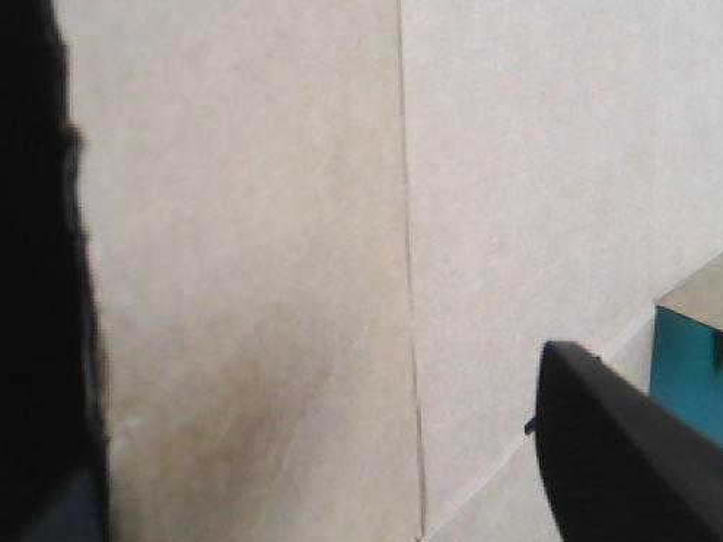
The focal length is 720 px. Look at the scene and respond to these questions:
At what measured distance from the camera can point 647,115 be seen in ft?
0.959

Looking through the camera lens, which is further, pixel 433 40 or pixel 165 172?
pixel 433 40

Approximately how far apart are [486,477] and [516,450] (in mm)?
19

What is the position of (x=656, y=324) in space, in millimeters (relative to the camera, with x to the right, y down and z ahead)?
(134, 24, 334)

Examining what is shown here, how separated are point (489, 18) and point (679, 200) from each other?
189 mm

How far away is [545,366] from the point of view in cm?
11.6

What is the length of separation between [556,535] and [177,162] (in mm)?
226

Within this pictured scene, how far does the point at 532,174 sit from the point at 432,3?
2.91 inches

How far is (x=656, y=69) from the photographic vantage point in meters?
0.292

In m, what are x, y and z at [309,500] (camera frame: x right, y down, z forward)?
(-0.011, 0.048, 0.156)

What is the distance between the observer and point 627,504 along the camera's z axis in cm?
9.0

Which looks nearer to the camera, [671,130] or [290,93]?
[290,93]

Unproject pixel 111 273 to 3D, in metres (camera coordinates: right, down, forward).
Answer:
(-0.036, 0.000, 0.105)

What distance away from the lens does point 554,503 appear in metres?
0.116

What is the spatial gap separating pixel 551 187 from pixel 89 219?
0.170 metres

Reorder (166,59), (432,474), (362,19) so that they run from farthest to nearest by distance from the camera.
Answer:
(432,474) > (362,19) > (166,59)

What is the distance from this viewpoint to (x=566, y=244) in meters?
0.252

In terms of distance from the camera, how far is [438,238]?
0.621 ft

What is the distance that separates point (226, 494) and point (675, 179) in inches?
10.65

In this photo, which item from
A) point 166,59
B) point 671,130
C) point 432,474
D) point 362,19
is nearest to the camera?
point 166,59

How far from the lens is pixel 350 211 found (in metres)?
0.153

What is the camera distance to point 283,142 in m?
0.132
